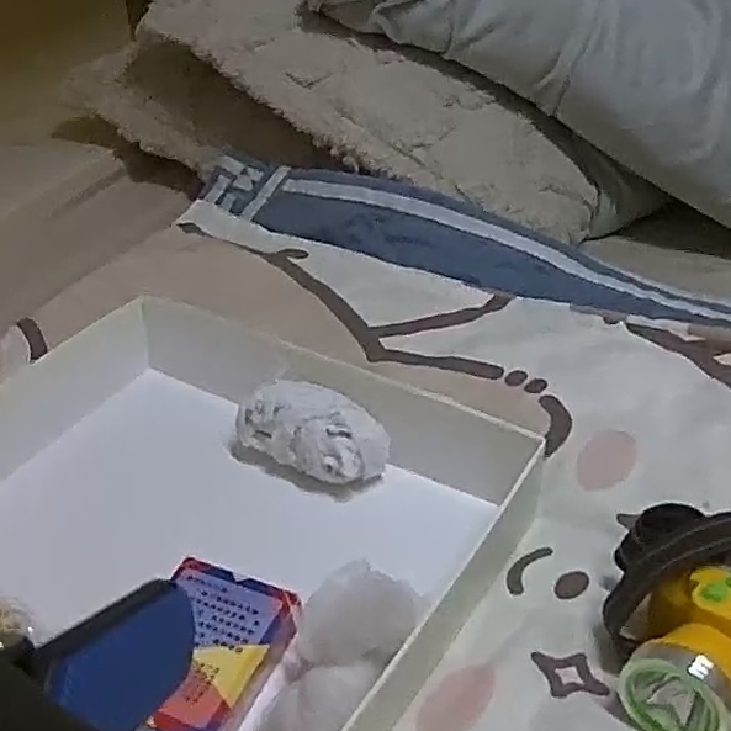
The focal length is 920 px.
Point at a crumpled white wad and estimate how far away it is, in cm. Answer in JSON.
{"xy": [312, 433], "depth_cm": 45.2}
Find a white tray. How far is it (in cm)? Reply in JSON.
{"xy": [522, 492], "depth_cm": 42.2}
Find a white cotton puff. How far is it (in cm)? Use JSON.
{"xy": [343, 652], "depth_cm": 34.2}
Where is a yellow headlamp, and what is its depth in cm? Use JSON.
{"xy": [706, 634], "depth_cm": 34.6}
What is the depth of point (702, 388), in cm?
51.6
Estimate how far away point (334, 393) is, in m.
0.47
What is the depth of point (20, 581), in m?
0.40
